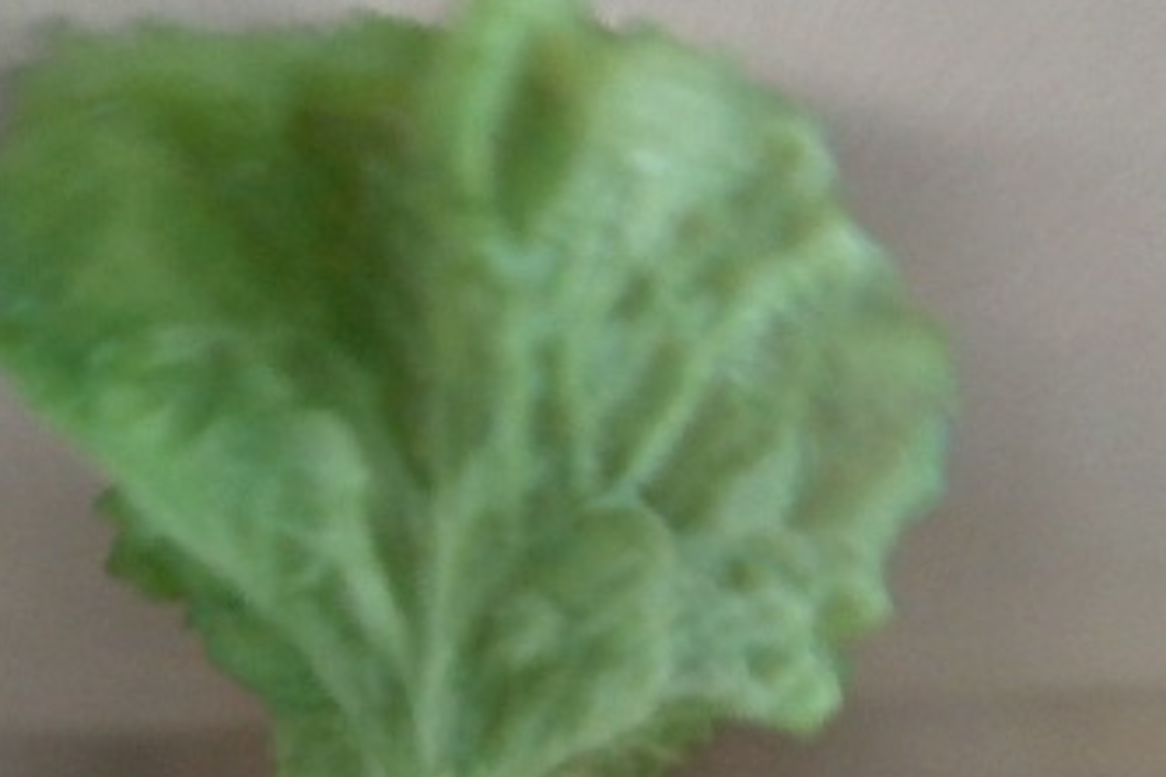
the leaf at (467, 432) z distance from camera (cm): 14.6
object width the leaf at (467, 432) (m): 0.097
